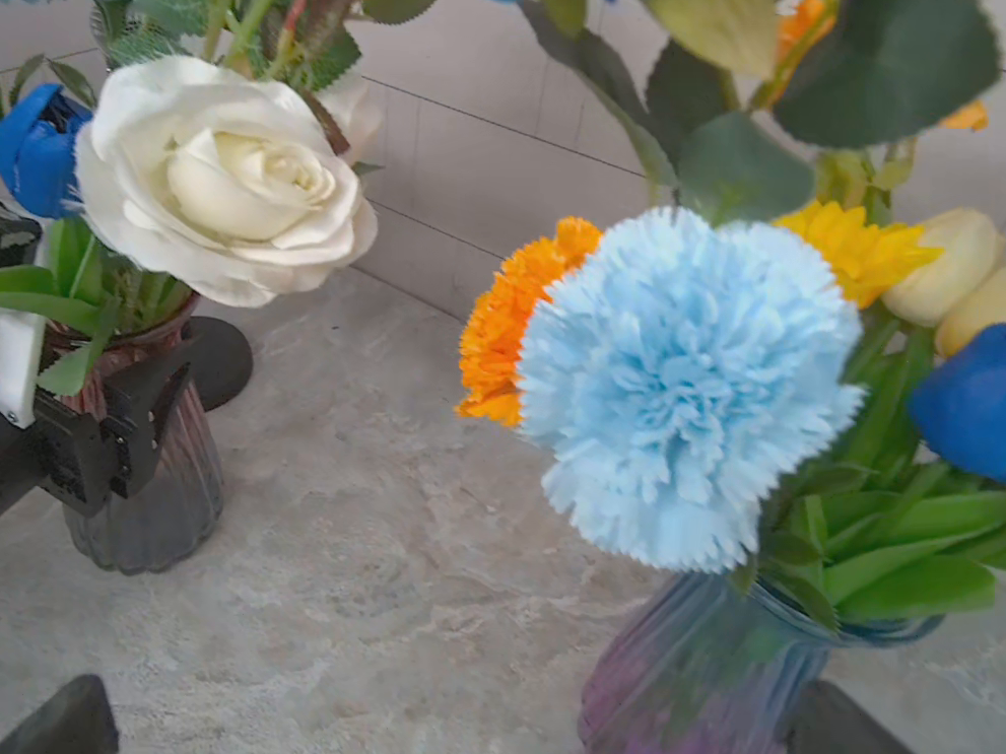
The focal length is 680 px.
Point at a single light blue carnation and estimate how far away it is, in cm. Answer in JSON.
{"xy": [680, 382], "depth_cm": 13.0}
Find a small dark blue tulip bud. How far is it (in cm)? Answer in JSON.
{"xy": [38, 150], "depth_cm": 21.3}
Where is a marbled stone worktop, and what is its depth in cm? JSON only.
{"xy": [344, 625], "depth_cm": 45.6}
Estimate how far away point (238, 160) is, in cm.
19.2
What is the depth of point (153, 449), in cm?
37.8
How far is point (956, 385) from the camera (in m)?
0.20
